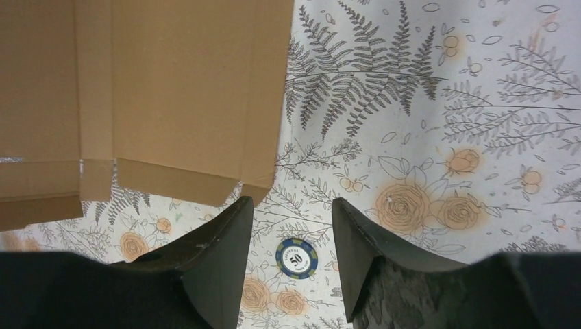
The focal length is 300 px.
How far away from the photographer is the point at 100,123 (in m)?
0.261

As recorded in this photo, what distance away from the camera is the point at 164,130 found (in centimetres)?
25.1

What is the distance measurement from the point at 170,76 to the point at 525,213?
0.287 m

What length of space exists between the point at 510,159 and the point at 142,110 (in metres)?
0.287

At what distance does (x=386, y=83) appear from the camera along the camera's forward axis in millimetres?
218

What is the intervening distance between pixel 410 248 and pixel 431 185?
15.8 cm

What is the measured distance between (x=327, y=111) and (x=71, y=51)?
8.63 inches

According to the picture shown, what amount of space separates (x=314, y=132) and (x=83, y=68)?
0.203 m

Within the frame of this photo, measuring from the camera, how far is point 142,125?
0.254 m

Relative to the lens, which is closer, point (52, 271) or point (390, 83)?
point (52, 271)

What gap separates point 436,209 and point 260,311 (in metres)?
0.197

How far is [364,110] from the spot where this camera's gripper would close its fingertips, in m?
0.114

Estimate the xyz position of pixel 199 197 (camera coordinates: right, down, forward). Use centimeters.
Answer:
(-8.0, 2.5, 25.4)

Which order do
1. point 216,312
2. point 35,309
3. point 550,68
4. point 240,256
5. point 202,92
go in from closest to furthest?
point 35,309, point 216,312, point 240,256, point 550,68, point 202,92

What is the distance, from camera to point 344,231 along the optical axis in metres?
0.113

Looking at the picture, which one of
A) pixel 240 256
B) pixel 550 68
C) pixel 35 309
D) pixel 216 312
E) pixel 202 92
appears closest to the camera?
pixel 35 309

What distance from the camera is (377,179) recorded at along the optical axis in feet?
0.772

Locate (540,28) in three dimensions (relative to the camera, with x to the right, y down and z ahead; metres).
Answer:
(0.156, -0.088, 0.184)

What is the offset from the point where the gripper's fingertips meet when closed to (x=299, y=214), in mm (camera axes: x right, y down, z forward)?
(6, 23, 113)

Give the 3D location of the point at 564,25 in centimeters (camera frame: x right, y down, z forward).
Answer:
(16.7, -8.7, 18.1)

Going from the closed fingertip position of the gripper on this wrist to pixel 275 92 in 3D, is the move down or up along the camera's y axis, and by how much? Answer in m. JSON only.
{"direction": "up", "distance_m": 0.080}

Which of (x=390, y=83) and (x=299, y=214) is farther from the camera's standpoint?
(x=299, y=214)

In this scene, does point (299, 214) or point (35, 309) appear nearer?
point (35, 309)

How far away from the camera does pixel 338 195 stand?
0.813 ft

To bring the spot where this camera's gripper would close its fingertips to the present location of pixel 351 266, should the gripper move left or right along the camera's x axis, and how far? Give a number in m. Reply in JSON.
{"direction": "right", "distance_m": 0.021}

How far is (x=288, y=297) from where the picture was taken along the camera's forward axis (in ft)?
0.935

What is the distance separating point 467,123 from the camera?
0.682 ft
